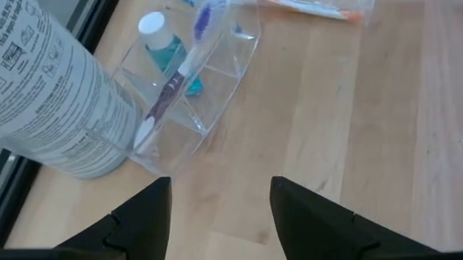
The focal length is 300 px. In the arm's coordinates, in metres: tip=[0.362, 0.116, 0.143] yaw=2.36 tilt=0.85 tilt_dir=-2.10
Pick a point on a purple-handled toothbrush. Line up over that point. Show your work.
Purple-handled toothbrush: at (211, 22)
Where the gripper would land: (256, 238)
Error right in the image ≈ -0.001 m
Error up in the image ≈ 0.089 m
Image right, in the arm's axes = (cos(yaw), sin(yaw)) = (cos(2.36), sin(2.36)) = (-0.710, 0.704)
Image up, in the arm's axes = (-sin(yaw), cos(yaw)) = (-0.704, -0.710)
Move = error right · image right + error up · image up = -0.001 · (-0.710, 0.704) + 0.089 · (-0.704, -0.710) = (-0.062, -0.064) m
New position = tip + move = (0.362, 0.116) + (-0.062, -0.064) = (0.300, 0.052) m
Distance to move = √((-0.062)² + (-0.064)²) = 0.089 m
Lined up already (within 0.02 m)? 0.089 ≥ 0.02, so no
